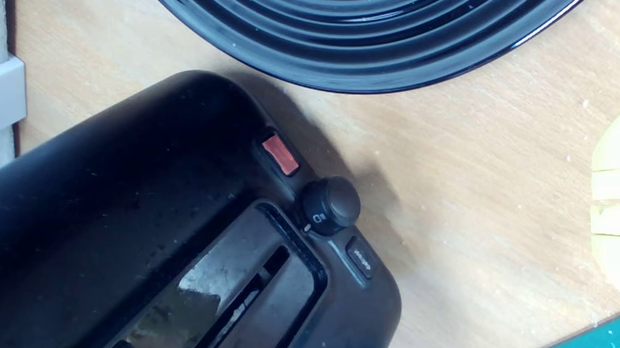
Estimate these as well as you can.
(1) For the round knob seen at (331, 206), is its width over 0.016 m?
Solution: yes
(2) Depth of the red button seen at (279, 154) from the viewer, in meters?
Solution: approx. 0.281 m
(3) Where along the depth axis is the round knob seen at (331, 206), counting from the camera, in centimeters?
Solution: approx. 27.3 cm
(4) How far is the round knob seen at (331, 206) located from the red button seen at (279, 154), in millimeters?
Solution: approx. 47 mm
